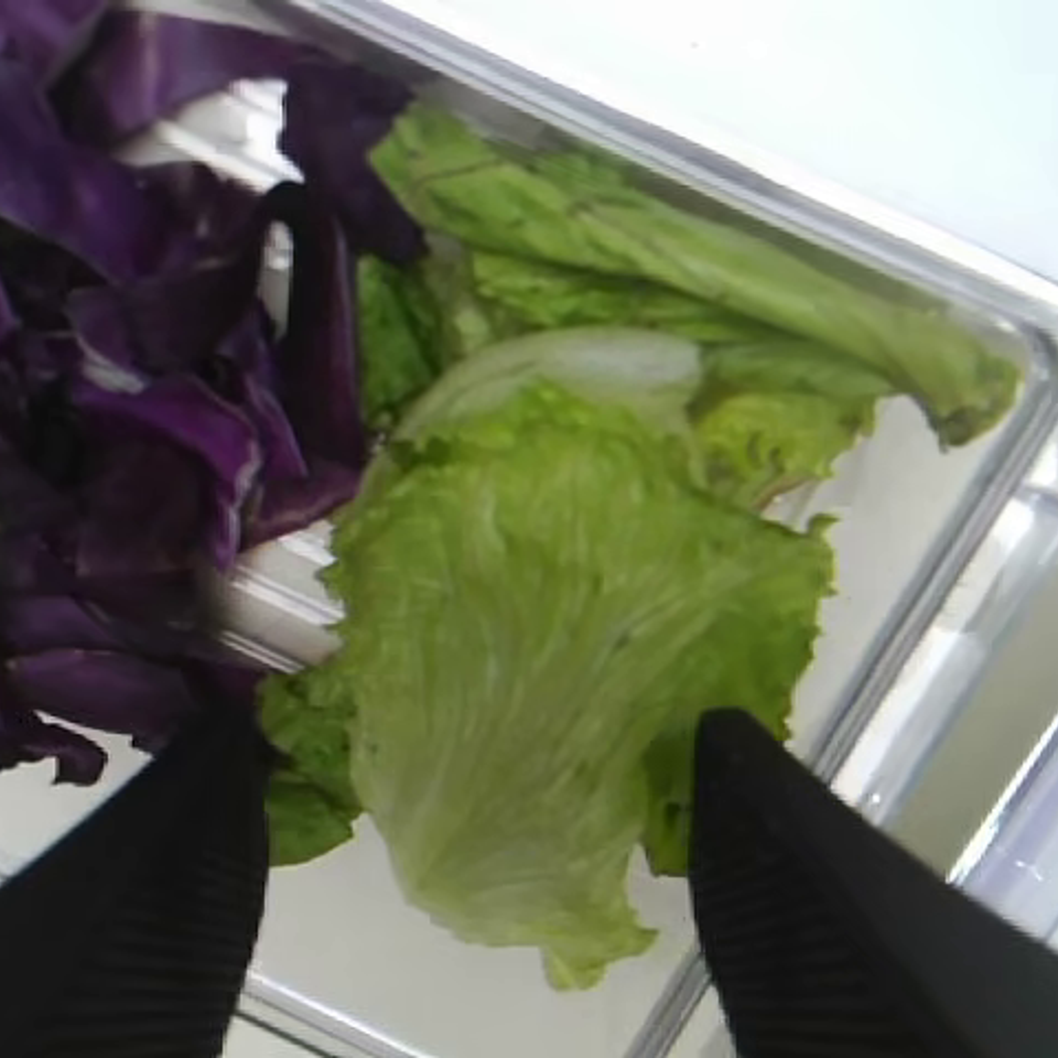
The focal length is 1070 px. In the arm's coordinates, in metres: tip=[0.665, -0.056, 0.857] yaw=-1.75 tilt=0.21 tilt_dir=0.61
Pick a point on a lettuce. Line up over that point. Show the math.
Lettuce: pixel (563, 640)
Spot straight below the gripper: (506, 692)
Error right in the picture: about 0.007 m
Error up in the picture: about 0.008 m
Picture right, in the arm's axes = (cos(yaw), sin(yaw)) = (cos(-1.75), sin(-1.75)) = (-0.178, -0.984)
Picture up, in the arm's axes = (-sin(yaw), cos(yaw)) = (0.984, -0.178)
Move = error right * picture right + error up * picture up = 0.007 * (-0.178, -0.984) + 0.008 * (0.984, -0.178) = (0.007, -0.008) m
Target = tip + move = (0.665, -0.056) + (0.007, -0.008) = (0.672, -0.064) m
Distance to move = sqrt(0.007^2 + (-0.008)^2) = 0.011 m
Lined up before the move (within 0.02 m)? 0.011 < 0.02, so yes
